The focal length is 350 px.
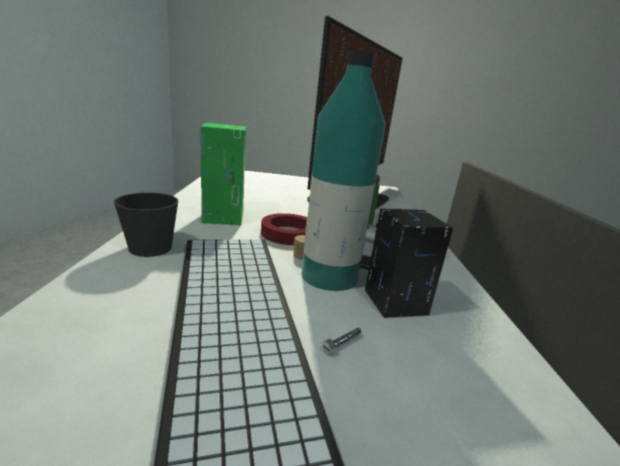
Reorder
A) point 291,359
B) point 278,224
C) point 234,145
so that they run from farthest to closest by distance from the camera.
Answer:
point 278,224 → point 234,145 → point 291,359

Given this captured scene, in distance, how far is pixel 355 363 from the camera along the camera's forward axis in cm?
36.6

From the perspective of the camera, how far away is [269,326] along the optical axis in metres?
0.38

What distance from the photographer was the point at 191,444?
0.25m

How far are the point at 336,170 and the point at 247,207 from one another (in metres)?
0.41

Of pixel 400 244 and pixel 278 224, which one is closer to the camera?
pixel 400 244

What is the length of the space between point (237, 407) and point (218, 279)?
212mm

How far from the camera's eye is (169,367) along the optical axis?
0.32 meters

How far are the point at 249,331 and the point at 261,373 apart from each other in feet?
0.21

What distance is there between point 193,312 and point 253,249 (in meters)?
0.19

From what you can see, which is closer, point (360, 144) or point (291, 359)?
point (291, 359)

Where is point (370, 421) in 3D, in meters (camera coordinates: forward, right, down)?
(0.301, 0.052, 0.164)

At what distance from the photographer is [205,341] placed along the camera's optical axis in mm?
349

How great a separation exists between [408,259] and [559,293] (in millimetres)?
439

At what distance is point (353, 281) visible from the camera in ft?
1.67

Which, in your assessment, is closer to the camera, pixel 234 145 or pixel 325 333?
pixel 325 333

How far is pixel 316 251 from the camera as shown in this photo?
48.6 cm

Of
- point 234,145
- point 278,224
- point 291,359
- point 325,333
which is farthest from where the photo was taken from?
point 278,224

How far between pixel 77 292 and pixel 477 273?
93.6 cm

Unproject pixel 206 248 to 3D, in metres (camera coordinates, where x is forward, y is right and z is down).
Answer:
(0.545, -0.163, 0.025)

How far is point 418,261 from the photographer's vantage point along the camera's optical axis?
1.399 ft

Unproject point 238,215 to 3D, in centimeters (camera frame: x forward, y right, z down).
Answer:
(68.9, -14.1, -3.5)

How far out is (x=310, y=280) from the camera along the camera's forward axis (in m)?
0.51
